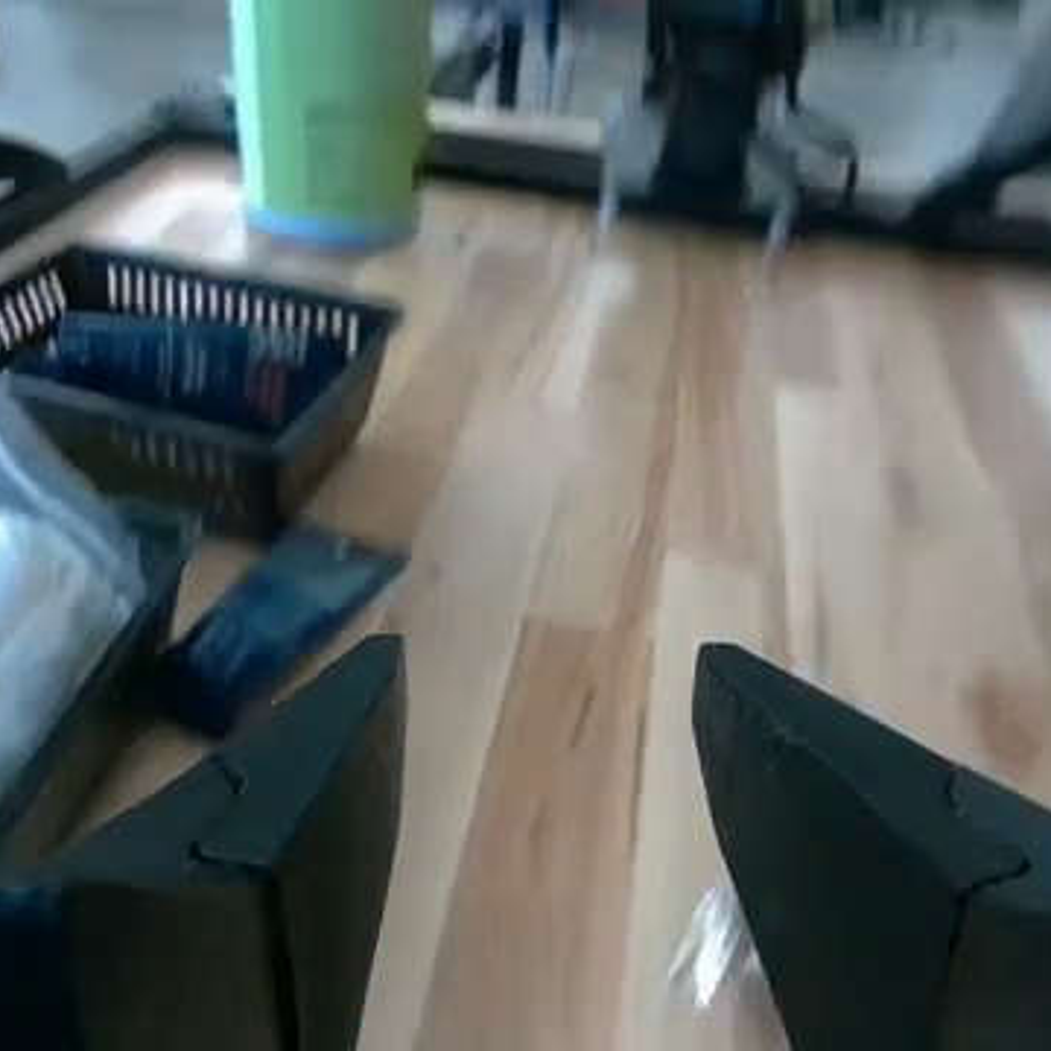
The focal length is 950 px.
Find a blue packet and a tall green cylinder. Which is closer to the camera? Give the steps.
Blue packet: pixel (319, 579), depth ≈ 30.7 cm
Tall green cylinder: pixel (331, 56), depth ≈ 47.7 cm
Comparison: 30.7 < 47.7
Closer to the camera: blue packet
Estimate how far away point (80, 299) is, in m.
0.399
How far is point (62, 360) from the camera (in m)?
0.336
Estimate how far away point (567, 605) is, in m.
0.318
